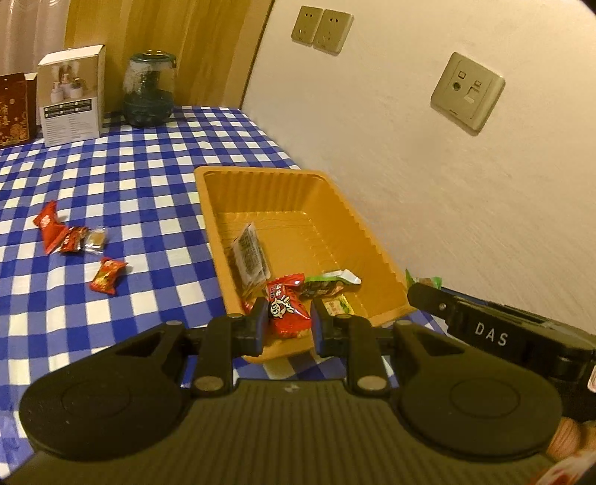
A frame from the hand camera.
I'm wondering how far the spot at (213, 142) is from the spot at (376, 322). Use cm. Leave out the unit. 47.5
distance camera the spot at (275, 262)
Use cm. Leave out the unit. 36.4
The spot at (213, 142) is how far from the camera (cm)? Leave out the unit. 54.9
